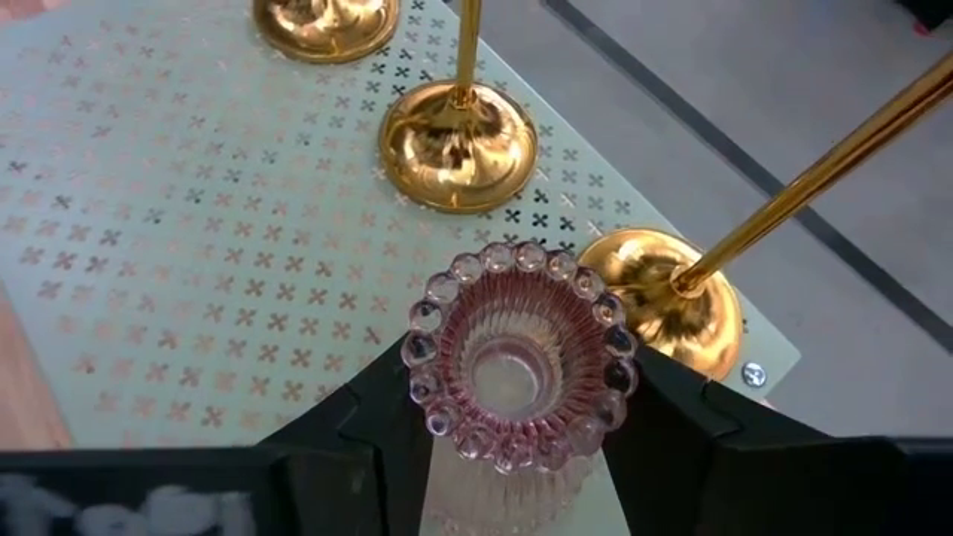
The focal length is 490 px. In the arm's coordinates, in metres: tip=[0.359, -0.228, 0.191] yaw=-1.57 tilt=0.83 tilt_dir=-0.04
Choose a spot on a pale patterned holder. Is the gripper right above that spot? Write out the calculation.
Pale patterned holder: at (544, 311)
Where the gripper would land: (520, 347)
Error right in the image ≈ -0.001 m
Error up in the image ≈ -0.003 m
Image right, in the arm's axes = (cos(yaw), sin(yaw)) = (cos(-1.57), sin(-1.57)) = (0.001, -1.000)
Image up, in the arm's axes = (-sin(yaw), cos(yaw)) = (1.000, 0.001)
Move = error right × image right + error up × image up = -0.001 × (0.001, -1.000) + (-0.003) × (1.000, 0.001) = (-0.003, 0.001) m
New position = tip + move = (0.359, -0.228) + (-0.003, 0.001) = (0.356, -0.227) m
Distance to move = √((-0.003)² + 0.001²) = 0.003 m
Lined up (within 0.02 m)? 0.003 < 0.02, so yes
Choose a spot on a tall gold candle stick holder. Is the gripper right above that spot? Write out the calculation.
Tall gold candle stick holder: at (322, 30)
Where the gripper would land: (520, 347)
Error right in the image ≈ -0.077 m
Error up in the image ≈ 0.159 m
Image right, in the arm's axes = (cos(yaw), sin(yaw)) = (cos(-1.57), sin(-1.57)) = (0.001, -1.000)
Image up, in the arm's axes = (-sin(yaw), cos(yaw)) = (1.000, 0.001)
Move = error right × image right + error up × image up = -0.077 × (0.001, -1.000) + 0.159 × (1.000, 0.001) = (0.159, 0.077) m
New position = tip + move = (0.359, -0.228) + (0.159, 0.077) = (0.518, -0.151) m
Distance to move = √(0.159² + 0.077²) = 0.177 m
Lined up (within 0.02 m)? 0.177 ≥ 0.02, so no
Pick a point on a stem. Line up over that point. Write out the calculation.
Stem: at (925, 94)
Where the gripper would land: (520, 347)
Error right in the image ≈ 0.064 m
Error up in the image ≈ 0.031 m
Image right, in the arm's axes = (cos(yaw), sin(yaw)) = (cos(-1.57), sin(-1.57)) = (0.001, -1.000)
Image up, in the arm's axes = (-sin(yaw), cos(yaw)) = (1.000, 0.001)
Move = error right × image right + error up × image up = 0.064 × (0.001, -1.000) + 0.031 × (1.000, 0.001) = (0.031, -0.064) m
New position = tip + move = (0.359, -0.228) + (0.031, -0.064) = (0.390, -0.292) m
Distance to move = √(0.031² + (-0.064)²) = 0.071 m
Lined up to begin with (within 0.02 m)? 0.071 ≥ 0.02, so no
